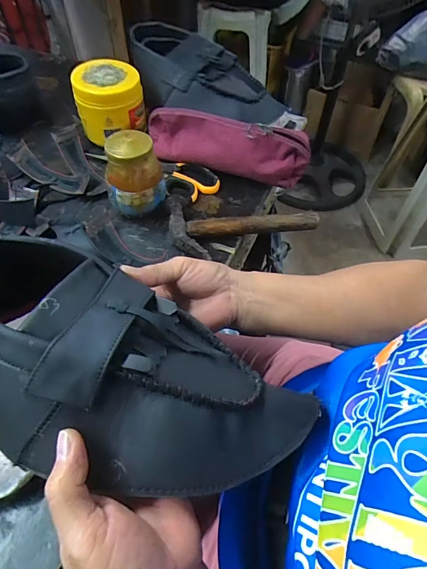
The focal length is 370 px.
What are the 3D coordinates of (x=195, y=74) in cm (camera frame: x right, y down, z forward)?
(-2.6, -31.1, 55.4)

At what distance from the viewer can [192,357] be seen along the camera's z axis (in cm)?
26.5

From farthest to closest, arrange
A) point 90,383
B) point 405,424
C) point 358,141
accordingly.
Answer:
point 358,141 → point 90,383 → point 405,424

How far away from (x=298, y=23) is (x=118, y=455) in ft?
6.167

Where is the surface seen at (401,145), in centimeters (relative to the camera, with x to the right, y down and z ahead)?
(66.1, -49.0, 131.5)

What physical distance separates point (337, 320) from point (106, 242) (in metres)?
0.276

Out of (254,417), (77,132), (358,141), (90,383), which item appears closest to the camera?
(90,383)

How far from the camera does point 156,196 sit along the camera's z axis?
1.519 ft

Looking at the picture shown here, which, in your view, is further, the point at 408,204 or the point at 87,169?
the point at 408,204

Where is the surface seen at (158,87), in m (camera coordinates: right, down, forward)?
(-0.085, -0.305, 0.577)

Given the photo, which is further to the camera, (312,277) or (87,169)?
(87,169)

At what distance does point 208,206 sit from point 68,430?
354 mm

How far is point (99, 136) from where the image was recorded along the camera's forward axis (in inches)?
21.93

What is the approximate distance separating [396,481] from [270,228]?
32.6 centimetres

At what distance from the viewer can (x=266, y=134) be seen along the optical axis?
1.576 feet

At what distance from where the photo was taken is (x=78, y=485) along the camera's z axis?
0.196 m

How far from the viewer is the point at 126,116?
1.775ft

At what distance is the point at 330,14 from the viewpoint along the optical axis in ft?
5.373

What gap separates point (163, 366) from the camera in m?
0.242

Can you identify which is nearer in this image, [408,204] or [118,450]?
[118,450]

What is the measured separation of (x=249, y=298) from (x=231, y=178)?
9.41 inches

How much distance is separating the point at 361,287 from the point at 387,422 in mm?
172

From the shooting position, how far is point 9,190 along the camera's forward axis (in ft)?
1.566
